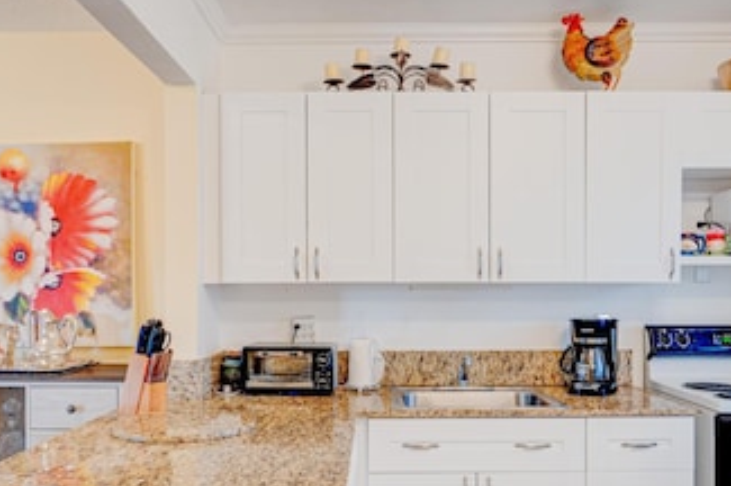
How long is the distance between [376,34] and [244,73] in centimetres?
61

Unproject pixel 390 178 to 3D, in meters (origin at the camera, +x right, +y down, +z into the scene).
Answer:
(0.10, -0.25, 2.74)

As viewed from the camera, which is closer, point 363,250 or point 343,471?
point 343,471

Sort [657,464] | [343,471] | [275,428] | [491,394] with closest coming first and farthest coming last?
[343,471], [275,428], [657,464], [491,394]

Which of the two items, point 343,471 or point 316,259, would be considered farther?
point 316,259

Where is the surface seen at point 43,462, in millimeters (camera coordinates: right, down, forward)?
(-758, 519, 1547)

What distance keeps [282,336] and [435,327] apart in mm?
693

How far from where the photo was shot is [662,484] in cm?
236

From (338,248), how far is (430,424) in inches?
31.6

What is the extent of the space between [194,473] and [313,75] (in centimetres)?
205

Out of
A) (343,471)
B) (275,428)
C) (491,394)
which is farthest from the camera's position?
(491,394)

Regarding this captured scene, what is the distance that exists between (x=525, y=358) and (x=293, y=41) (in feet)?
5.70

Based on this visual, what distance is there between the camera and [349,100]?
2.76 meters

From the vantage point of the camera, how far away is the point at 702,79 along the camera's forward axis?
304 cm

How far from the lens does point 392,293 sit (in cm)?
300

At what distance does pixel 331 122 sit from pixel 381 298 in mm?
797

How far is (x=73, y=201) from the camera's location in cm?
300

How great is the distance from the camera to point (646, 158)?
2741 millimetres

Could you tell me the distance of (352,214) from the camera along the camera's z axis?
8.99ft

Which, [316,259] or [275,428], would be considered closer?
[275,428]

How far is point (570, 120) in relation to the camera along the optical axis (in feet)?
9.01

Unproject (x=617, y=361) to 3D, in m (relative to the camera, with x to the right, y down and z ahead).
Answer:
(1.08, 0.51, 2.82)

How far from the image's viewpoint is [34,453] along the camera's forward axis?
164cm
